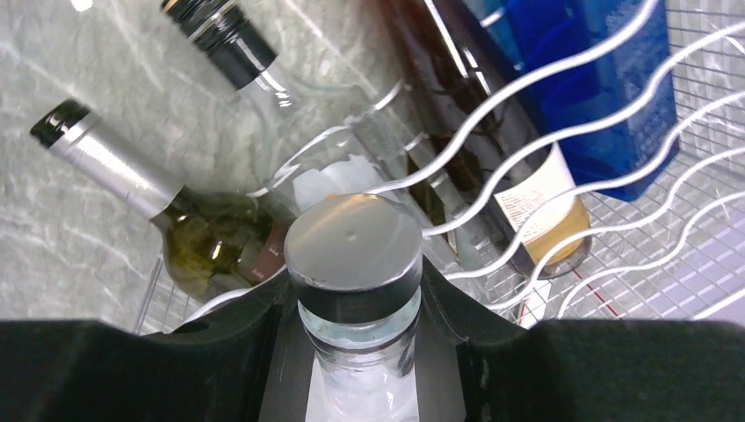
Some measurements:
Does the width of the round silver cap at pixel (352, 242) exceed 5 cm? True or false?
false

To reach the round silver cap at pixel (352, 242), does the bottle at pixel (223, 236) need to go left or right, judging by the image?
right

depth relative to the camera, the round silver cap at pixel (352, 242) vs the bottle at pixel (223, 236): farther or closer?
closer

